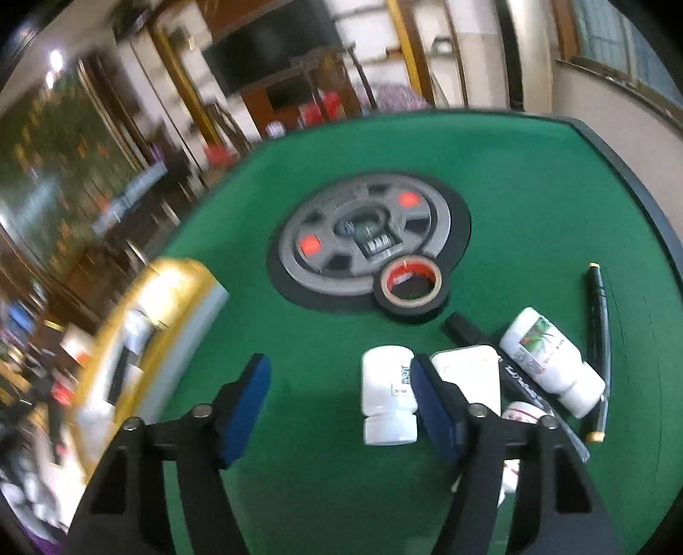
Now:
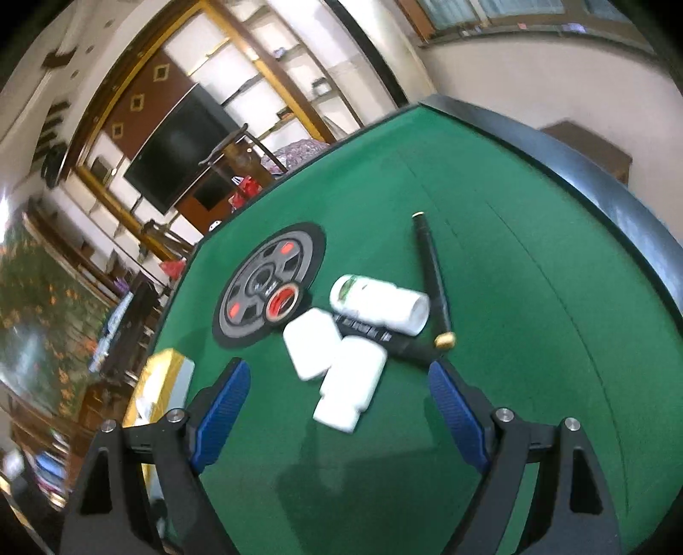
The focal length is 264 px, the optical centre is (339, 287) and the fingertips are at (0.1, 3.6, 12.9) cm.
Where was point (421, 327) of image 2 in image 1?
[582, 413]
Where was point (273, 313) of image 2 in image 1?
[390, 288]
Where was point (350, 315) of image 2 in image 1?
[524, 365]
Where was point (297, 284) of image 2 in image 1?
[435, 264]
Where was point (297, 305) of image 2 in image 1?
[439, 301]
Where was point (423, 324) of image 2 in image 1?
[584, 410]
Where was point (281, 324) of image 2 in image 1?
[402, 313]
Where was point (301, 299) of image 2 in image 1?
[445, 294]
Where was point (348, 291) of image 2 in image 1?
[539, 341]
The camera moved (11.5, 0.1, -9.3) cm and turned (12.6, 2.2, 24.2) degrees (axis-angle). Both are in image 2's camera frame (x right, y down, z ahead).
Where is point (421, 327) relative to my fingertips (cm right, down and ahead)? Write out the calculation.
Match in image 1: (582, 413)
Lens distortion: too large to triangulate
Depth by eye ≈ 18.6 cm
Right of the camera ≈ 6.0 cm
Down from the camera ≈ 2.9 cm
Offset = (right, down, depth) - fingertips = (6.0, 2.9, 18.6) - (0.1, 3.6, 12.9) = (5.9, -0.7, 5.7) cm
Would the fingertips close on that exact spot? no
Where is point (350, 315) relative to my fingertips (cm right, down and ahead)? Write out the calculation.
Match in image 1: (524, 365)
Lens distortion: too large to triangulate
Depth by eye ≈ 21.7 cm
Right of the camera = (x - centre x) · depth / focal length = (350 - 339) · 21.7 / 264 = 0.9 cm
Down from the camera = (y - centre y) · depth / focal length = (315 - 287) · 21.7 / 264 = 2.3 cm
Offset = (right, down, depth) - fingertips = (0.9, 2.3, 21.7) - (0.1, 3.6, 12.9) = (0.8, -1.3, 8.8) cm
Would the fingertips close on that exact spot? no
